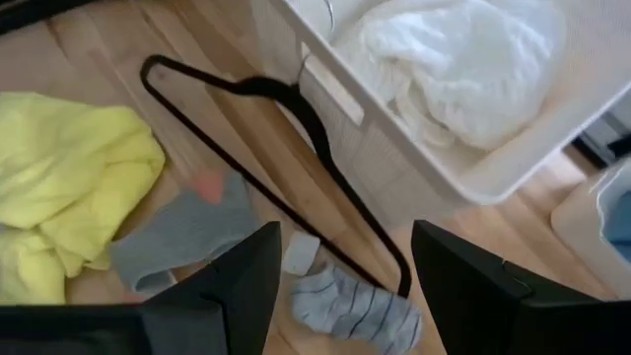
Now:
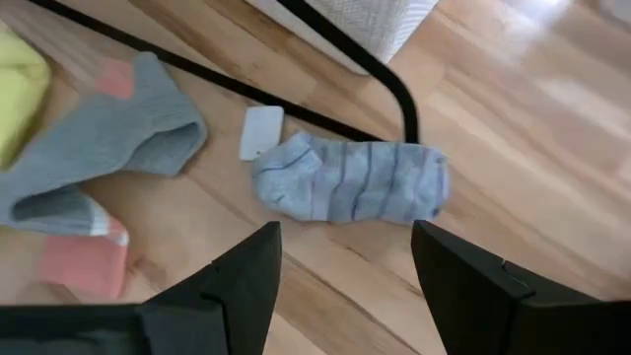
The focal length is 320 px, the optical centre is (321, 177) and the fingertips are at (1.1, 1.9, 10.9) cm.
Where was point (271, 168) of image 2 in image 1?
[305, 291]
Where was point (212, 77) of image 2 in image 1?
[276, 202]
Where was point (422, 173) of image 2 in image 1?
[404, 322]
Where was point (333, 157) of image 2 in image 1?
[348, 292]
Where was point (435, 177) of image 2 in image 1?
[412, 328]
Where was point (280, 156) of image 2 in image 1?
[313, 283]
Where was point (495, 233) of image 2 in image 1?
out of view
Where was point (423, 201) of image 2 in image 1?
[400, 342]
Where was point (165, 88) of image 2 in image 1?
[242, 204]
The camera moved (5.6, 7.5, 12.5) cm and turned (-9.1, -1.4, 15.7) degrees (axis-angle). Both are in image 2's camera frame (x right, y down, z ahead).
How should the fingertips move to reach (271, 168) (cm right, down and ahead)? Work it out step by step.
Same point in image 1: (305, 291)
Lens distortion: small
Without the rotation = (305, 291) rotated by (9.1, 1.4, -15.7) degrees = (337, 236)
Parallax in y = 236 - 168 = 68 px
Pixels from centre = 236 - 177 = 59 px
Depth = (focal length × move down - pixels from centre × move ahead) / parallax = (320 × 7.5 - 59 × 12.5) / 68 = (2400 - 737.5) / 68 = 1662.5 / 68 = 24.4 cm
Right of the camera = (x - centre x) × depth / focal length = (271 - 321) × 24.4 / 320 = -3.8 cm
Down from the camera = (y - centre y) × depth / focal length = (168 - 177) × 24.4 / 320 = -0.7 cm
From the fingertips = (right, down, depth) - fingertips = (-3.8, -0.7, 24.4) - (1.1, 1.9, 10.9) = (-4.9, -2.6, 13.5) cm
Between the fingers? no
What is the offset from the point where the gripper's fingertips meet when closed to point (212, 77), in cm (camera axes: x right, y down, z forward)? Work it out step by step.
Same point in image 1: (276, 202)
Lens distortion: small
Without the rotation = (276, 202) rotated by (9.1, 1.4, -15.7) degrees = (285, 162)
Parallax in y = 162 - 77 = 85 px
Pixels from centre = 162 - 177 = -15 px
Depth = (focal length × move down - pixels from centre × move ahead) / parallax = (320 × 7.5 - (-15) × 12.5) / 85 = (2400 - (-187.5)) / 85 = 2587.5 / 85 = 30.4 cm
Right of the camera = (x - centre x) × depth / focal length = (212 - 321) × 30.4 / 320 = -10.4 cm
Down from the camera = (y - centre y) × depth / focal length = (77 - 177) × 30.4 / 320 = -9.5 cm
From the fingertips = (right, down, depth) - fingertips = (-10.4, -9.5, 30.4) - (1.1, 1.9, 10.9) = (-11.5, -11.4, 19.5) cm
Between the fingers? no
